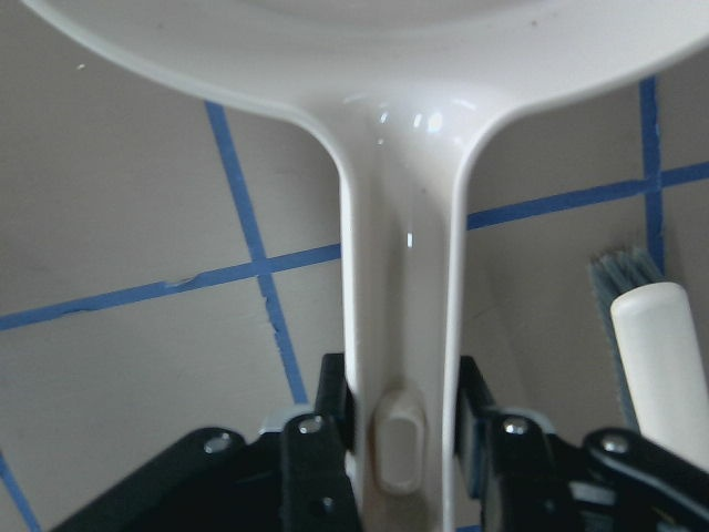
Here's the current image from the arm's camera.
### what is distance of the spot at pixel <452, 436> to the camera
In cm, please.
About 14 cm.

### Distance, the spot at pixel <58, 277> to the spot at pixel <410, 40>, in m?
About 0.27 m.

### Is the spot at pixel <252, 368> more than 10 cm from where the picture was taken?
Yep.

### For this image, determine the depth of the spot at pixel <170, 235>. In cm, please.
About 31 cm.

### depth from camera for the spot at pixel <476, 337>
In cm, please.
About 32 cm.

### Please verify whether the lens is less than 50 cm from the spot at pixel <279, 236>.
Yep.

